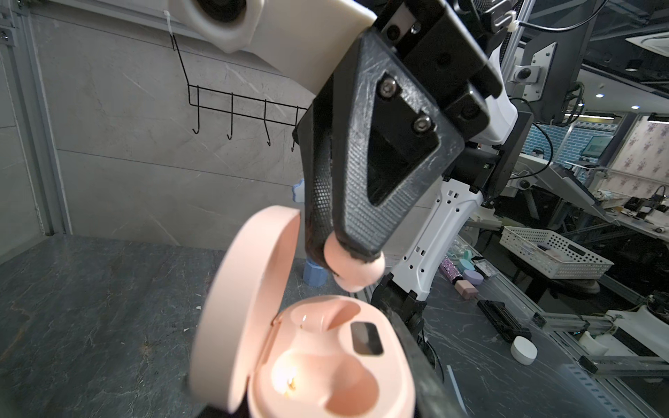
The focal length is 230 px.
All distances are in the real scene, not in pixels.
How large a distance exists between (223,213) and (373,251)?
0.669m

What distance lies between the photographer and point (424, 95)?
10.5 cm

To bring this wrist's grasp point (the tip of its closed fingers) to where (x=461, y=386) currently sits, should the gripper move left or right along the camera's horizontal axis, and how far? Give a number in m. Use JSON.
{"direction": "right", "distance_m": 0.046}

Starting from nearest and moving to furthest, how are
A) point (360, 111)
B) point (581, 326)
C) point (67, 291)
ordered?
1. point (360, 111)
2. point (67, 291)
3. point (581, 326)

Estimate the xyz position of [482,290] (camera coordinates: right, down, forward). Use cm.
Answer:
(44.6, 26.2, 70.3)

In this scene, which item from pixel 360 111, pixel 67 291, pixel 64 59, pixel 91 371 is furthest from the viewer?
pixel 64 59

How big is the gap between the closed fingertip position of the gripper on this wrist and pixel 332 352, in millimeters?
31

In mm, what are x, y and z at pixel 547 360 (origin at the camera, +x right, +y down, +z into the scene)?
(475, 340, 522)

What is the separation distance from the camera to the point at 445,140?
0.345ft

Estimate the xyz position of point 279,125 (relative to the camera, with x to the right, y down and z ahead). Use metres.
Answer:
(-0.138, -0.171, 0.592)

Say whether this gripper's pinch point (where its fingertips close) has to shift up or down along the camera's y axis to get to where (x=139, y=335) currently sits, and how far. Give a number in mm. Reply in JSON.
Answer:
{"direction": "down", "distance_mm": 165}

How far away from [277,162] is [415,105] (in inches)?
22.02

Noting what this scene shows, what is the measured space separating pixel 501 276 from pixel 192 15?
1.011 metres

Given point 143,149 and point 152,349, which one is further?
point 143,149

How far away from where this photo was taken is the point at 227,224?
0.670 meters

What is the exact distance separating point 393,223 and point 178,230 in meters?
0.738

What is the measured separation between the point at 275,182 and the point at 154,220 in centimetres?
34.0

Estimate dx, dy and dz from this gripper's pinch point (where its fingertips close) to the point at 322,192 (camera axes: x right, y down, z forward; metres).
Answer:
(-0.004, -0.053, 0.001)

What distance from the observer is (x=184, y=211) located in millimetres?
641

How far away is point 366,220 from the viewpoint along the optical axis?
7.5cm

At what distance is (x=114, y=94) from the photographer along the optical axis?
523 millimetres

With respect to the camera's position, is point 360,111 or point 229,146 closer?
point 360,111

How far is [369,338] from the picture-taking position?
0.069m

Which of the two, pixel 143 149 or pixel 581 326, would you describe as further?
pixel 581 326

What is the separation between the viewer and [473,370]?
0.240ft

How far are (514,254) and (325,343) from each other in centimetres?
133.1

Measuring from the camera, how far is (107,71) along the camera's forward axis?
0.506 meters
